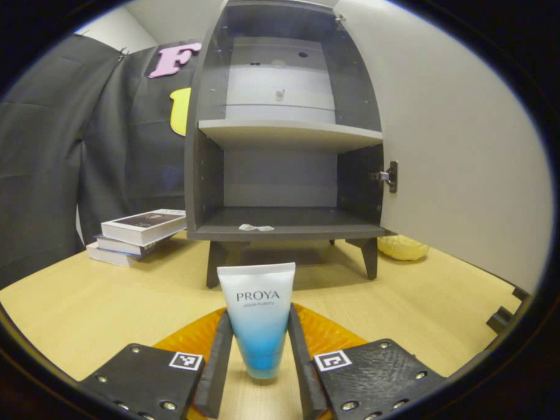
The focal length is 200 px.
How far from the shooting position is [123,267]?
38.3 centimetres

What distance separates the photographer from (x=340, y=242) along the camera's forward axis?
26.70 inches

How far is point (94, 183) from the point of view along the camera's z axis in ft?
2.217

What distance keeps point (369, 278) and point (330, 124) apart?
0.393m

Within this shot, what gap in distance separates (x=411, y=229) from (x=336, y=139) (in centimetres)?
25.1

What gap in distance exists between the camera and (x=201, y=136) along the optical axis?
325 millimetres

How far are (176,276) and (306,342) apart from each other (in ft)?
1.386

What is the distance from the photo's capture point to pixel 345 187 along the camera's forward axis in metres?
0.561

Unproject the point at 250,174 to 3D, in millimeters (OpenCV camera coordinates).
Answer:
(-88, -122, 585)

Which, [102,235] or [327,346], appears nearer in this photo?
[327,346]

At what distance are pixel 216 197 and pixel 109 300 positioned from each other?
0.391 metres

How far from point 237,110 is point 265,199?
348 mm

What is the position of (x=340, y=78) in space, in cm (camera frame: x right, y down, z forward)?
(21.8, -49.2, 49.0)

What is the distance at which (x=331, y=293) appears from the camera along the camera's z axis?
371mm

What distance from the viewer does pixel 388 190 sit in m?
0.341

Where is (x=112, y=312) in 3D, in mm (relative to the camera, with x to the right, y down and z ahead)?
(-301, 221, 213)

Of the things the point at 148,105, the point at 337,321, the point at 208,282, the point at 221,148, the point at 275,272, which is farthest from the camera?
the point at 148,105

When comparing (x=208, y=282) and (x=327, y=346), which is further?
(x=208, y=282)

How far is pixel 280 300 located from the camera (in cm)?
12.3

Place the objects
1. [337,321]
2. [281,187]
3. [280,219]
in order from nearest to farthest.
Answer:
1. [337,321]
2. [280,219]
3. [281,187]

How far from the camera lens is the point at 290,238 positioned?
0.332 m

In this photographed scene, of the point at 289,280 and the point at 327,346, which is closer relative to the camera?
the point at 327,346

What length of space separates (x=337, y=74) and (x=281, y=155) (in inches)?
15.95
